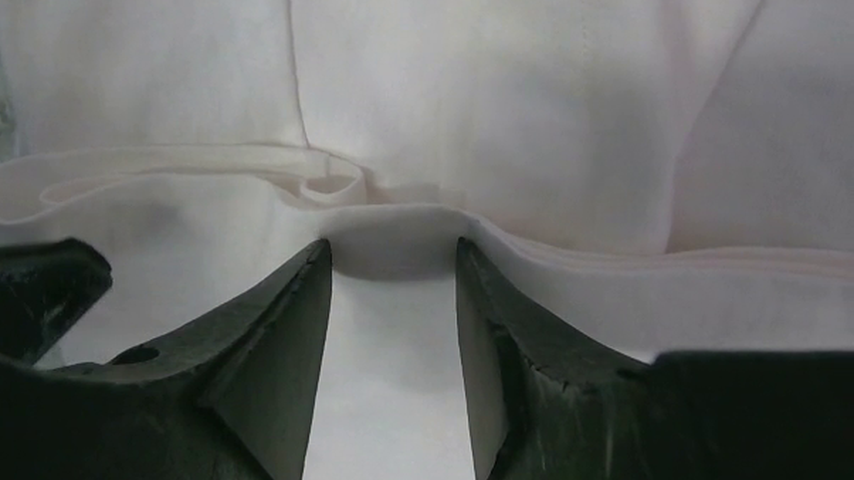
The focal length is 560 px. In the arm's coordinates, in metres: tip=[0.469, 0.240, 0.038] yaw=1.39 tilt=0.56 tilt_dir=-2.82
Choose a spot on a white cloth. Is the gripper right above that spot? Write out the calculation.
White cloth: pixel (568, 57)
Going straight down, the gripper lands at: (393, 252)
Offset right in the image ≈ 0.040 m
Offset up in the image ≈ 0.053 m
Image right, in the arm's axes = (cos(yaw), sin(yaw)) = (cos(1.39), sin(1.39)) = (0.180, 0.984)
Image up, in the arm's axes = (-sin(yaw), cos(yaw)) = (-0.984, 0.180)
Move = offset right · image right + offset up · image up = 0.040 · (0.180, 0.984) + 0.053 · (-0.984, 0.180) = (-0.045, 0.049) m
Target = tip + move = (0.469, 0.240) + (-0.045, 0.049) = (0.424, 0.289) m
Distance to move = √((-0.045)² + 0.049²) = 0.067 m
Lined up (within 0.02 m)? 0.067 ≥ 0.02, so no
